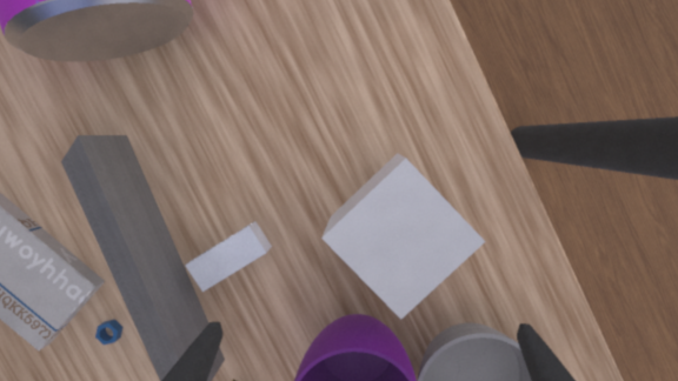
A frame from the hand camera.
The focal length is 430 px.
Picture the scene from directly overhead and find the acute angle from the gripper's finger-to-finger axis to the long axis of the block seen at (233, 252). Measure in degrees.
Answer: about 32°
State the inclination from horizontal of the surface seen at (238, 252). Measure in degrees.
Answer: about 0°
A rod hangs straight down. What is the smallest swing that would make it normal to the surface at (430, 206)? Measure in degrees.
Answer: about 0°
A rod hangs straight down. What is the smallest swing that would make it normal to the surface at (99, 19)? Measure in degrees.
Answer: about 90°
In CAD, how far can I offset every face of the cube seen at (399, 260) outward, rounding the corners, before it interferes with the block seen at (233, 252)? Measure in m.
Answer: about 0.042 m
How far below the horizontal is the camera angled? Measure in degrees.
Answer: about 82°
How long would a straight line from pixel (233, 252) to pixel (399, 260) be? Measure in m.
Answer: about 0.105 m
